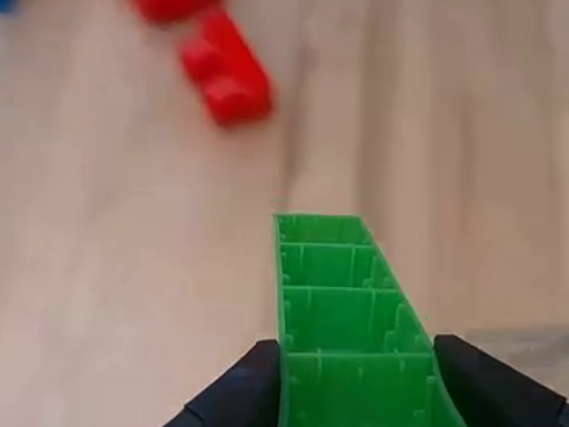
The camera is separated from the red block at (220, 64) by 32cm.
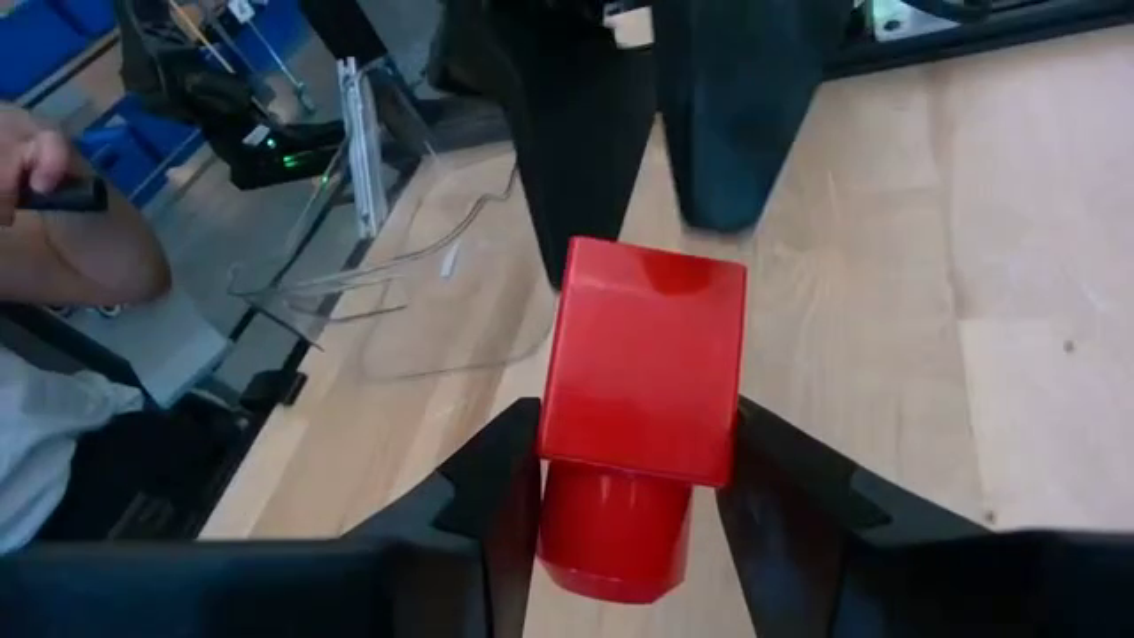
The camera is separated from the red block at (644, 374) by 9cm.
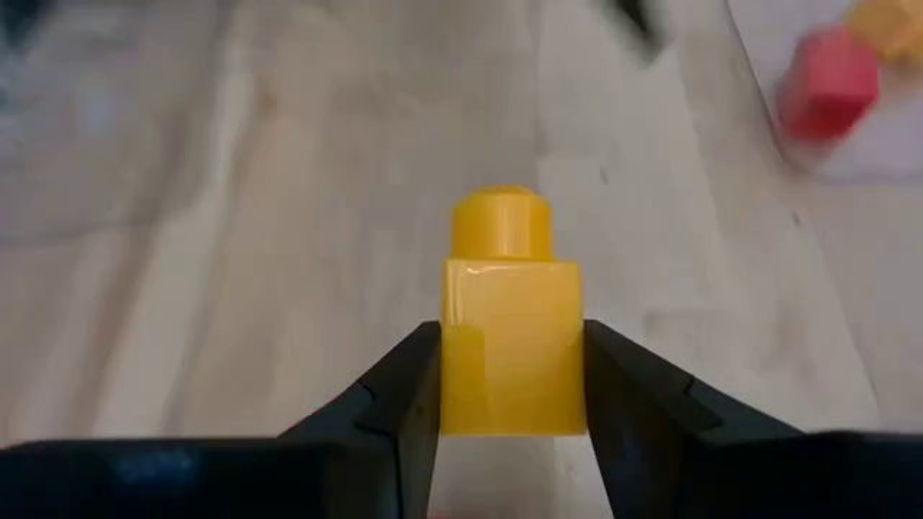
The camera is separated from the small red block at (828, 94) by 24cm.
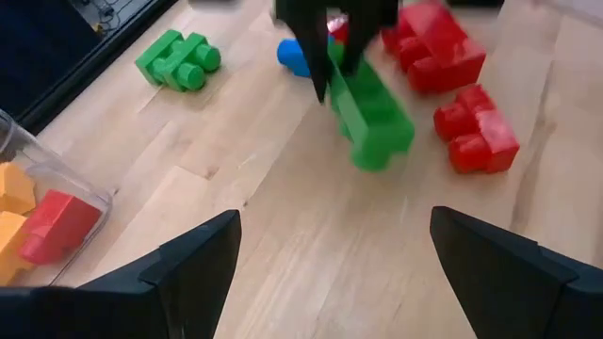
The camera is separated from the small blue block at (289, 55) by 31cm.
